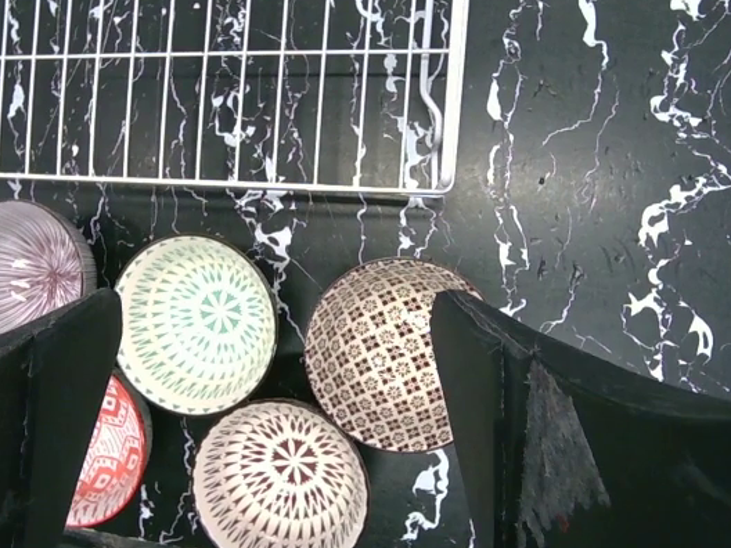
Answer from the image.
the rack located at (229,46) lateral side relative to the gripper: Left.
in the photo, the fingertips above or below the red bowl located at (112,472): Above.
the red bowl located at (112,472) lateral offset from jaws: Left 5.3 in.
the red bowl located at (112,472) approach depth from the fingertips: 1.7 in.
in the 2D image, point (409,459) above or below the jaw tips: Below.
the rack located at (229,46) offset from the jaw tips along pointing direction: 11.1 in.
